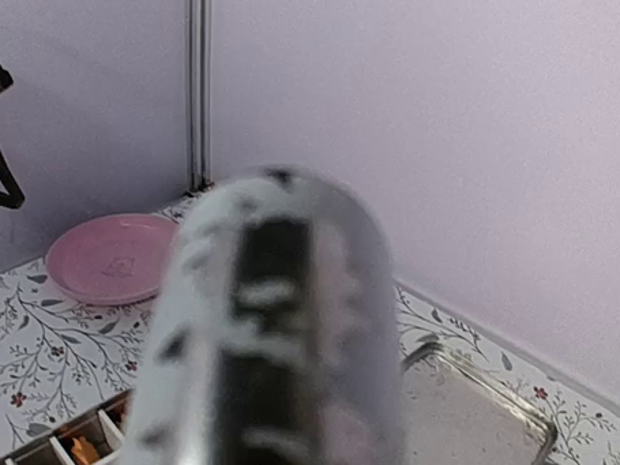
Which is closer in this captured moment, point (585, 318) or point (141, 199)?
point (585, 318)

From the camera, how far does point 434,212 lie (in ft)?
1.85

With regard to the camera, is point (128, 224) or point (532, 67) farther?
point (128, 224)

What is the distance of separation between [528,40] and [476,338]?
346 mm

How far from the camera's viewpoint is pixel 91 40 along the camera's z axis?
58.3 centimetres

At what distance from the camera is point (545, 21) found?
0.40 meters

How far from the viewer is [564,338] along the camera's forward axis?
1.614 feet

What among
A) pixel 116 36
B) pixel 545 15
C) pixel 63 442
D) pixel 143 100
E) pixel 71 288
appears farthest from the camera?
pixel 143 100

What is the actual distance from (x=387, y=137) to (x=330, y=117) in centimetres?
9.0

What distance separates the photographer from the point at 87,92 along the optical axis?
24.11 inches

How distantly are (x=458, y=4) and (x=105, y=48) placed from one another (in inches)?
19.22

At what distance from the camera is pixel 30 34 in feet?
1.66

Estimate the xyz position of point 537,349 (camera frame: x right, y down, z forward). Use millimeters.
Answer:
(286, 141, 520)

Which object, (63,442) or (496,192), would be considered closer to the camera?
(63,442)

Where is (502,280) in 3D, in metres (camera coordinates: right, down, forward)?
(0.234, 0.055, 0.530)

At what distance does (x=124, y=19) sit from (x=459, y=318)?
63.4 centimetres

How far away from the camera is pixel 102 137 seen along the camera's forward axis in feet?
2.17

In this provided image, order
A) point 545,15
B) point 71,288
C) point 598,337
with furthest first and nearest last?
point 71,288 > point 598,337 > point 545,15

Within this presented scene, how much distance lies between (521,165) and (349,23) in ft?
0.89

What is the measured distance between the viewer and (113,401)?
0.35m

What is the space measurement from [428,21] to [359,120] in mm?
163

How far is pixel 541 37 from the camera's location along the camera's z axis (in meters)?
0.41

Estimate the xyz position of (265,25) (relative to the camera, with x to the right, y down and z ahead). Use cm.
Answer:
(-6.1, -30.4, 63.5)
